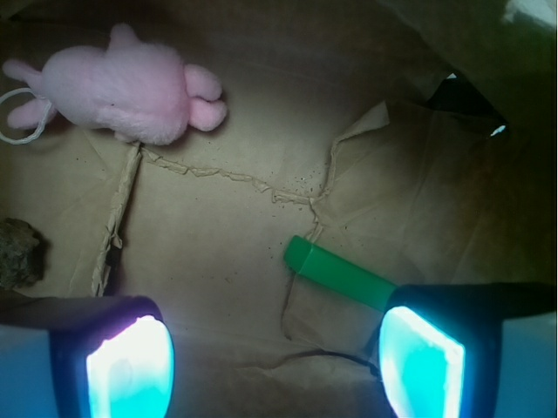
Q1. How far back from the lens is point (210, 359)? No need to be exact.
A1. 173 mm

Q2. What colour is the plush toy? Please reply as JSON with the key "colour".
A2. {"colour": "pink"}

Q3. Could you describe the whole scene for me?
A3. The view looks down onto a creased, torn brown paper or cardboard surface, with a fluffy toy at the upper left and a long green object near the gripper. A rough, dark brownish lump sits at the left edge. Two gripper fingers with bright bluish glowing tips reach in from the bottom of the view.

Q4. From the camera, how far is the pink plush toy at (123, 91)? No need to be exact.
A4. 118 mm

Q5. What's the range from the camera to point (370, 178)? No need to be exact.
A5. 165 mm

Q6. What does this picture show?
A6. It shows a few objects, including a soft toy and a green piece, lying on torn brown paper or cardboard, with two glowing gripper fingers at the bottom edge.

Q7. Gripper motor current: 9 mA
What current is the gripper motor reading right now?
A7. The gripper motor current reads 9 mA.

